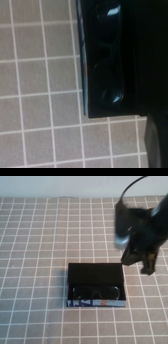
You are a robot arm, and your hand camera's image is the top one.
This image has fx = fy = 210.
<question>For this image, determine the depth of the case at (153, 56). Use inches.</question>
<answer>Around 10.4 in.</answer>
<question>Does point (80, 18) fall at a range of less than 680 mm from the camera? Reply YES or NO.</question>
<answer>YES.</answer>
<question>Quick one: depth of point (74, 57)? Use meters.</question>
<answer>0.289 m from the camera.</answer>
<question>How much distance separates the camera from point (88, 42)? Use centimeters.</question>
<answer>That's 26.1 cm.</answer>
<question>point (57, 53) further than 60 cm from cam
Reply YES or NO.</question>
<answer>NO.</answer>
